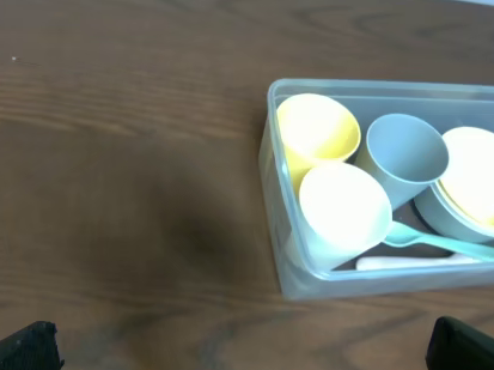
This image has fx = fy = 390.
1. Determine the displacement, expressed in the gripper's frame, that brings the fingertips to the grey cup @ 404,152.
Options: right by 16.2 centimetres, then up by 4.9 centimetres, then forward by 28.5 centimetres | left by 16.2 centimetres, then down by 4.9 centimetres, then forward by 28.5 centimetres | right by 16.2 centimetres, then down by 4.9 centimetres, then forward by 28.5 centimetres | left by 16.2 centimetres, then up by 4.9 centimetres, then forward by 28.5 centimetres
right by 16.2 centimetres, then down by 4.9 centimetres, then forward by 28.5 centimetres
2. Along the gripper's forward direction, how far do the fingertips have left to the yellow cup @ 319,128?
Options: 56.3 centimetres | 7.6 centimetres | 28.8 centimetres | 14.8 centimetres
28.8 centimetres
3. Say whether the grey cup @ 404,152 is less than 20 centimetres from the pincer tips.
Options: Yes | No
No
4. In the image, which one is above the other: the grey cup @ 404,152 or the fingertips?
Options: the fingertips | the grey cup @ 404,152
the grey cup @ 404,152
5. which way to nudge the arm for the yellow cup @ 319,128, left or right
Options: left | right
right
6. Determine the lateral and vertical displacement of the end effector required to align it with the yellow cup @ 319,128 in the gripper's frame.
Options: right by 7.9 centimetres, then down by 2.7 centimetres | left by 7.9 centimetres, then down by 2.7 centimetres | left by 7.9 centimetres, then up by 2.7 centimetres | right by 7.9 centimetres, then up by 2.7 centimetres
right by 7.9 centimetres, then down by 2.7 centimetres
